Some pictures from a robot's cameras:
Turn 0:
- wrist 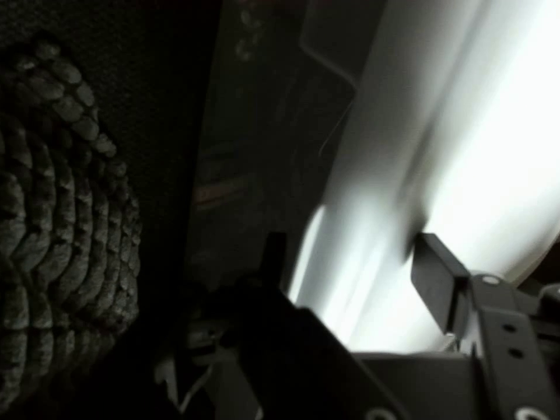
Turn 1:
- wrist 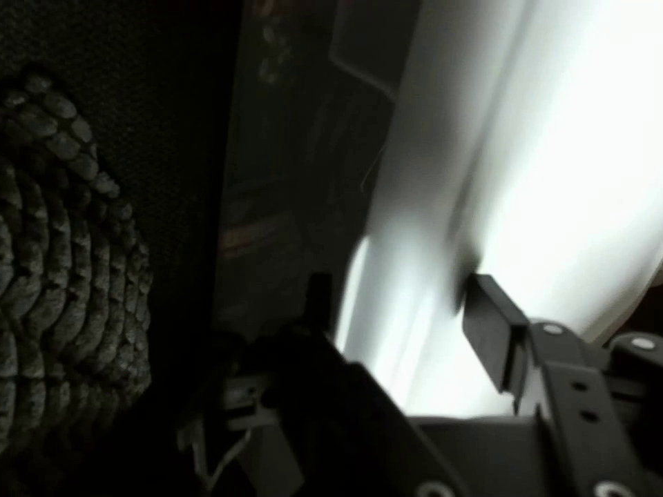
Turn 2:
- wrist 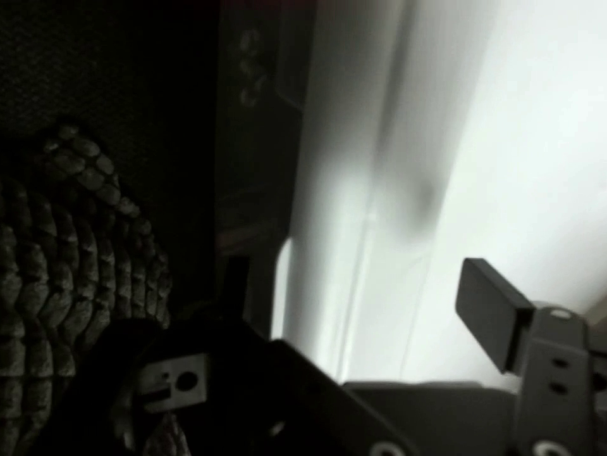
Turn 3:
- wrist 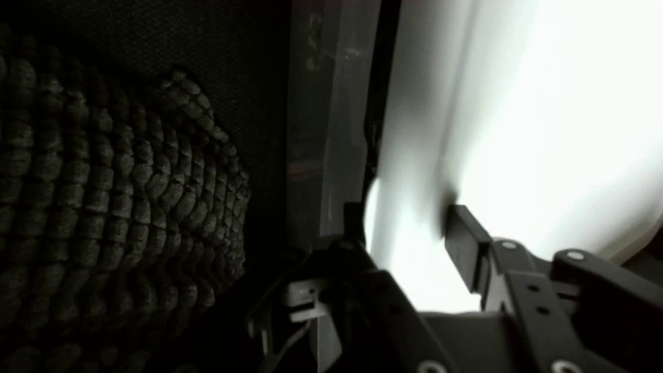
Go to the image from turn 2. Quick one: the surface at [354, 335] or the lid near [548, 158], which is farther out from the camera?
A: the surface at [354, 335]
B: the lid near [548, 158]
B
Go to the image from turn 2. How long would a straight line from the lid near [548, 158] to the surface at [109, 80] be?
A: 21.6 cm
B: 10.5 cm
A
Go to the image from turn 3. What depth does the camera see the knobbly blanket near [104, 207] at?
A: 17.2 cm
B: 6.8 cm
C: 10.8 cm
A
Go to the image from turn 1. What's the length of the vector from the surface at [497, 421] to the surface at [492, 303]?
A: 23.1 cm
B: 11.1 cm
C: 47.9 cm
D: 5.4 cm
D
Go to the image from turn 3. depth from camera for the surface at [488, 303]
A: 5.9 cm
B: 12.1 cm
B
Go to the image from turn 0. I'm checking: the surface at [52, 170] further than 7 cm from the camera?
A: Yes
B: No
A
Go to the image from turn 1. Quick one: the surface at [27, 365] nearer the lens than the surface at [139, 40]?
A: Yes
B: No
A
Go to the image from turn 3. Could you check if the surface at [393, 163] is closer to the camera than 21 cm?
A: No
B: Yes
B
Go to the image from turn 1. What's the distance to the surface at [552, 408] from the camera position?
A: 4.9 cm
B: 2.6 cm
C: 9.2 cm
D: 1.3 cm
C
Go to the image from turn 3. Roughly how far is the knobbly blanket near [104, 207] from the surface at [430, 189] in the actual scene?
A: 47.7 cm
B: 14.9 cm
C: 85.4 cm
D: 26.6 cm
B
